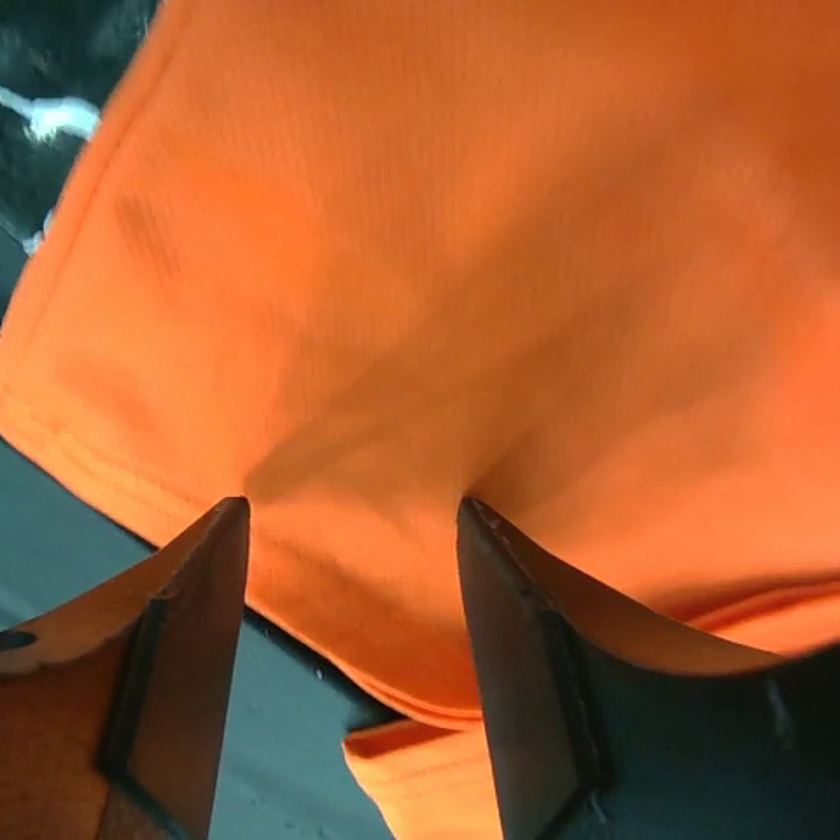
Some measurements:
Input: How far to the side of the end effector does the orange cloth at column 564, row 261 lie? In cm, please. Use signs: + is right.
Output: +3.8
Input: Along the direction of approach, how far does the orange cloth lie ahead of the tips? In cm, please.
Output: 1.9
